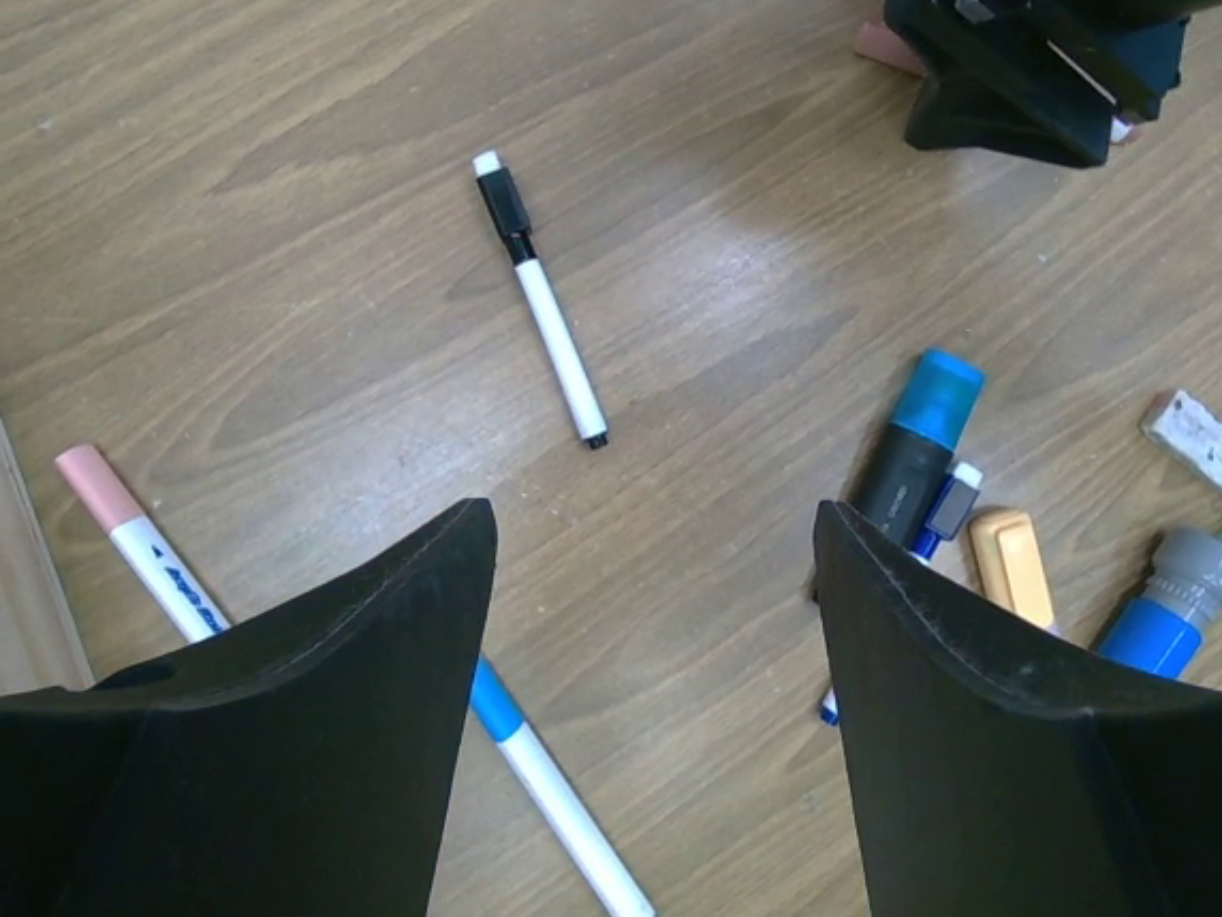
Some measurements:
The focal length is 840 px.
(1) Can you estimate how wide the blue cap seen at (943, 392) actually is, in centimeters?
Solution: 2.5
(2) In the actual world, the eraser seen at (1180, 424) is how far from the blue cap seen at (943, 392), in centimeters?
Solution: 10.4
